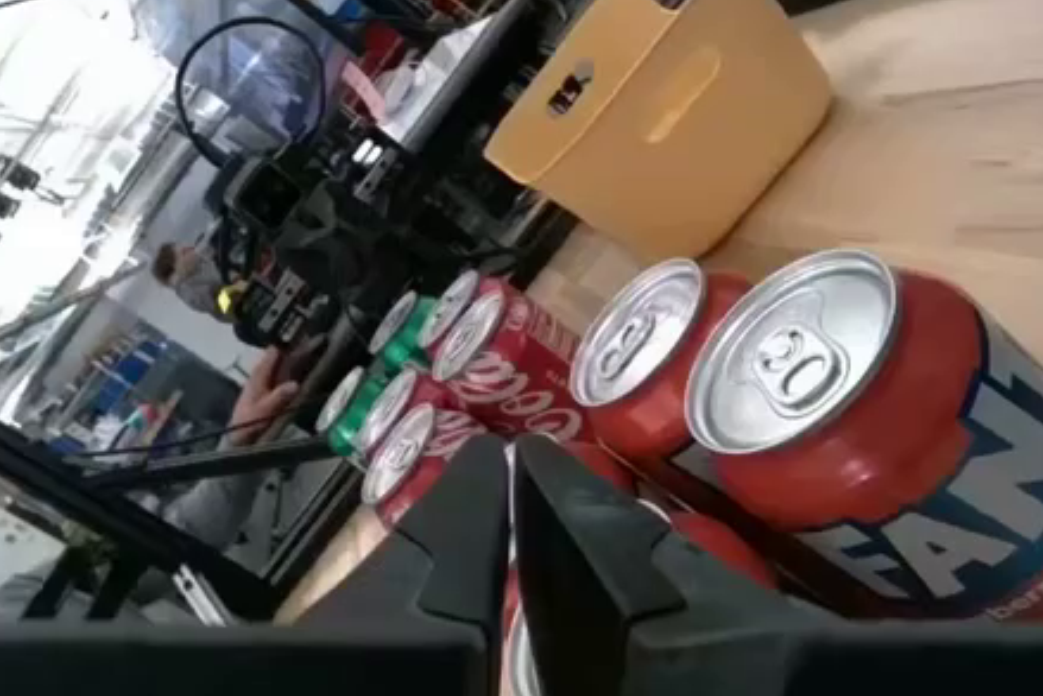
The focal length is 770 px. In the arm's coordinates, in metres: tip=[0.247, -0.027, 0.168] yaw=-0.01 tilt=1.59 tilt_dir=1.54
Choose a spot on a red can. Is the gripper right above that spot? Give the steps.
Red can: at (431, 431)
Going straight down, the gripper lands: below the image
Gap right in the image ≈ -0.085 m
Gap up in the image ≈ 0.213 m
Image right, in the arm's axes = (cos(yaw), sin(yaw)) = (cos(-0.01), sin(-0.01)) = (1.000, -0.010)
Image up, in the arm's axes = (-sin(yaw), cos(yaw)) = (0.010, 1.000)
Move = gap right × image right + gap up × image up = -0.085 × (1.000, -0.010) + 0.213 × (0.010, 1.000) = (-0.083, 0.214) m
Target = tip + move = (0.247, -0.027) + (-0.083, 0.214) = (0.164, 0.187) m
Distance to move = √((-0.083)² + 0.214²) = 0.230 m
Lined up (within 0.02 m)? 0.230 ≥ 0.02, so no
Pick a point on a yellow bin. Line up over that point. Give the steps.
Yellow bin: at (673, 105)
Going straight down, the gripper lands: below the image
Gap right in the image ≈ 0.105 m
Gap up in the image ≈ 0.363 m
Image right, in the arm's axes = (cos(yaw), sin(yaw)) = (cos(-0.01), sin(-0.01)) = (1.000, -0.010)
Image up, in the arm's axes = (-sin(yaw), cos(yaw)) = (0.010, 1.000)
Move = gap right × image right + gap up × image up = 0.105 × (1.000, -0.010) + 0.363 × (0.010, 1.000) = (0.109, 0.362) m
Target = tip + move = (0.247, -0.027) + (0.109, 0.362) = (0.356, 0.335) m
Distance to move = √(0.109² + 0.362²) = 0.378 m
Lined up before moving (within 0.02 m)? 0.378 ≥ 0.02, so no
